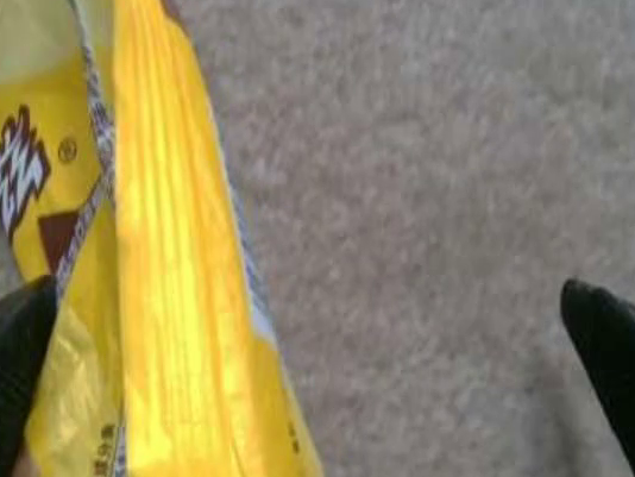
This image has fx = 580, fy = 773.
Q: Check whether the point at (x=296, y=35) lies at a greater depth than the point at (x=142, y=306).
A: yes
Q: What's the as-the-crow-flies distance from the yellow wrapper located at (x=163, y=358) to the point at (x=467, y=171)? Use a full sentence.
A: The distance of the yellow wrapper located at (x=163, y=358) from the point at (x=467, y=171) is about 4.3 in.
Q: Camera distance of the point at (x=79, y=113)? Use a full sentence.
A: The point at (x=79, y=113) appears at a camera distance of 4.7 in.
Q: For this photo, is the point at (x=467, y=171) or the yellow wrapper located at (x=163, y=358) closer to the camera? Use a full sentence.
A: In the comparison between the point at (x=467, y=171) and the yellow wrapper located at (x=163, y=358), the closer to the camera is the yellow wrapper located at (x=163, y=358).
Q: Camera distance of the point at (x=451, y=454)? Use a full sentence.
A: From the viewpoint of this photo, the point at (x=451, y=454) is 5.0 in away.
Q: How long would a straight line from the point at (x=296, y=35) to the point at (x=422, y=200) be? Use a full sentence.
A: The 3D distance between the point at (x=296, y=35) and the point at (x=422, y=200) comes to 2.2 in.
